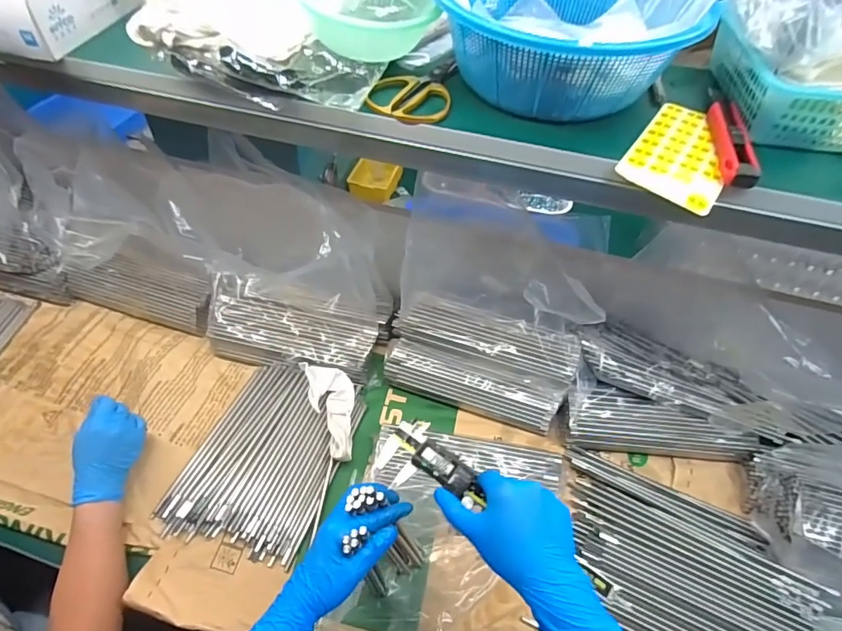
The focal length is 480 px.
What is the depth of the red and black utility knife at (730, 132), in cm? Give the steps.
Edge pixels: (716, 89), (742, 188)
True span parallel to the image plane ≈ 10.3 cm
Span in the image = √((742 - 716)² + (188 - 89)²) = 102 px
Depth = focal length · true span / span in the image = 480 · 10.3 / 102 = 48.5 cm
